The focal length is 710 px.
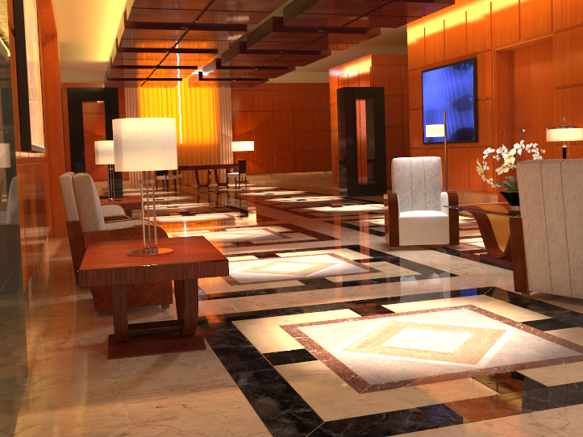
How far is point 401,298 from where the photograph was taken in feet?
16.7

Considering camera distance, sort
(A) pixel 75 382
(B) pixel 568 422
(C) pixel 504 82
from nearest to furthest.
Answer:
(B) pixel 568 422
(A) pixel 75 382
(C) pixel 504 82

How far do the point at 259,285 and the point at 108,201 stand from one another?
354 centimetres

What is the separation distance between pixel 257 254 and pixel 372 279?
1.99 meters

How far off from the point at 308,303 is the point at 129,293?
1228 millimetres

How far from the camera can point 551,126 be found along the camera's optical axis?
10852 mm

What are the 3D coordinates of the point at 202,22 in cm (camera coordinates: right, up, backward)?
(-148, 328, -1191)

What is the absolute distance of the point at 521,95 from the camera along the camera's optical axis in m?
11.5

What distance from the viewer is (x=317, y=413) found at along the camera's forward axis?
9.65ft

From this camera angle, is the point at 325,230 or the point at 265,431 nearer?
the point at 265,431

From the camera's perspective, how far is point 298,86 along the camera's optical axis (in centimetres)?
2767

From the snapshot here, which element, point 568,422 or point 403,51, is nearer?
point 568,422

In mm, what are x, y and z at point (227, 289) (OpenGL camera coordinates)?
(-502, -557, -5701)

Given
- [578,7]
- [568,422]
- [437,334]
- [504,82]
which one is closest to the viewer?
[568,422]

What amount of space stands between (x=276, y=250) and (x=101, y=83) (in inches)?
775

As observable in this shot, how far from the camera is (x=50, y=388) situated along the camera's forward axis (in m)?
3.41

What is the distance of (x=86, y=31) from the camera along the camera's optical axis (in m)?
17.7

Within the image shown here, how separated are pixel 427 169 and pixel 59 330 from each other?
15.1 ft

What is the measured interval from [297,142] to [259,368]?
80.5 feet

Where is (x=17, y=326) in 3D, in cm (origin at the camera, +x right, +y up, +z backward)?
(-120, -47, -321)

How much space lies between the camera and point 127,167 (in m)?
3.79

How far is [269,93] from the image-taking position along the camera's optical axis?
89.7ft
